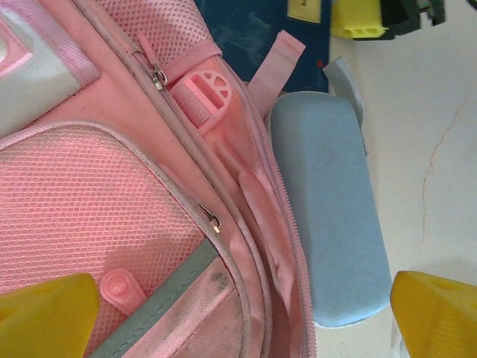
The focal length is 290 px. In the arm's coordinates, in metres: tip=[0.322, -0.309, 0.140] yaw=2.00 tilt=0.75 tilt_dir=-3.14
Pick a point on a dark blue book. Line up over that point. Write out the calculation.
Dark blue book: at (246, 26)
Spot straight below the gripper: (209, 275)
Error right in the image ≈ 0.049 m
Error up in the image ≈ 0.200 m
Image right, in the arm's axes = (cos(yaw), sin(yaw)) = (cos(2.00), sin(2.00)) = (-0.416, 0.909)
Image up, in the arm's axes = (-sin(yaw), cos(yaw)) = (-0.909, -0.416)
Move = error right * image right + error up * image up = 0.049 * (-0.416, 0.909) + 0.200 * (-0.909, -0.416) = (-0.202, -0.039) m
Target = tip + move = (0.322, -0.309) + (-0.202, -0.039) = (0.120, -0.348) m
Length of the move = sqrt((-0.202)^2 + (-0.039)^2) = 0.206 m
Lined up already (within 0.02 m)? 0.206 >= 0.02, so no
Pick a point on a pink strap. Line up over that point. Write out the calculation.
Pink strap: at (267, 83)
Spot straight below the gripper: (209, 275)
Error right in the image ≈ 0.066 m
Error up in the image ≈ 0.147 m
Image right, in the arm's axes = (cos(yaw), sin(yaw)) = (cos(2.00), sin(2.00)) = (-0.416, 0.909)
Image up, in the arm's axes = (-sin(yaw), cos(yaw)) = (-0.909, -0.416)
Move = error right * image right + error up * image up = 0.066 * (-0.416, 0.909) + 0.147 * (-0.909, -0.416) = (-0.161, -0.001) m
Target = tip + move = (0.322, -0.309) + (-0.161, -0.001) = (0.161, -0.310) m
Length of the move = sqrt((-0.161)^2 + (-0.001)^2) = 0.161 m
Lined up already (within 0.02 m)? 0.161 >= 0.02, so no
